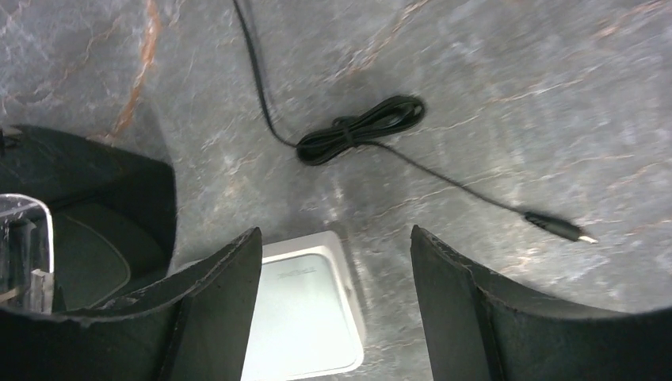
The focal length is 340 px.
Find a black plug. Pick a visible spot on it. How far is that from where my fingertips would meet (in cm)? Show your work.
Where the fingertips would meet: at (336, 234), depth ≈ 14.9 cm
Black plug: at (551, 224), depth ≈ 16.4 cm
Ahead = object depth − fingertip depth = 16.4 − 14.9 = 1.5 cm
Right of the fingertips ≈ 10.3 cm
Down from the fingertips ≈ -0.3 cm
Straight-line distance = √(ahead² + right² + down²) = √(1.5² + 10.3² + (-0.3)²) = 10.4 cm
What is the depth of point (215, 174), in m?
0.186
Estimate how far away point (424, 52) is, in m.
0.158
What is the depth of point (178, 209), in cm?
19.4
